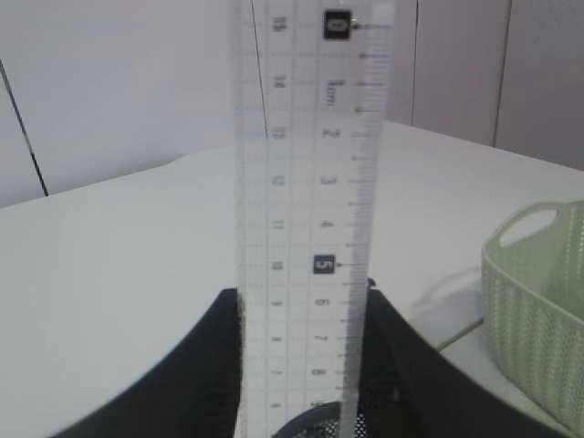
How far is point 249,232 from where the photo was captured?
0.349ft

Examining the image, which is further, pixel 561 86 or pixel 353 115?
pixel 561 86

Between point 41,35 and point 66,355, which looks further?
point 41,35

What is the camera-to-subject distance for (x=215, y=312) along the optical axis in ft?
0.34

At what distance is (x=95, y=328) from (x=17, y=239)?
9.63 inches

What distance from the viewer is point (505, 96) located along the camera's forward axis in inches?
46.65

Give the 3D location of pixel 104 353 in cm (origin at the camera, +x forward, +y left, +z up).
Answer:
(37.2, 15.5, -12.3)

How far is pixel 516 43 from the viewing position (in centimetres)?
111.6

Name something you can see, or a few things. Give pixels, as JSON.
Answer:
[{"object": "clear ruler", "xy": [306, 219]}]

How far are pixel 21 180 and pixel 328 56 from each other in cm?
73.5

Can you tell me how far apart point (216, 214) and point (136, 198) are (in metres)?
0.14

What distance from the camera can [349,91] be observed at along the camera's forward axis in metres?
0.09

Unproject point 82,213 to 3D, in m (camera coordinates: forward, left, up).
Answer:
(0.620, 0.288, -0.013)

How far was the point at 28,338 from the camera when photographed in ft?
1.30

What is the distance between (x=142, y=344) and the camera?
378 millimetres

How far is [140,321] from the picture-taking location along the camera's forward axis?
0.41 meters

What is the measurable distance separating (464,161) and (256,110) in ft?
2.11

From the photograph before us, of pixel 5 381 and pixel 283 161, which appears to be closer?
pixel 283 161
